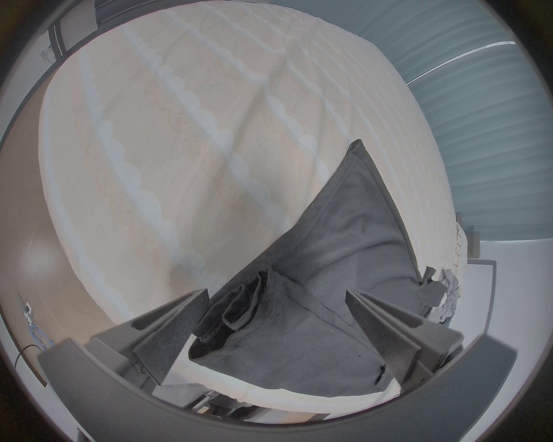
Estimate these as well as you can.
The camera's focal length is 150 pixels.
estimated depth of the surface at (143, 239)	3.4 inches
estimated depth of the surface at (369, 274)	6.7 inches
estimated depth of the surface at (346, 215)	6.2 inches
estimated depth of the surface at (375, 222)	6.9 inches
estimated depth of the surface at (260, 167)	5.0 inches
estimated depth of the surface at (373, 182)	7.1 inches
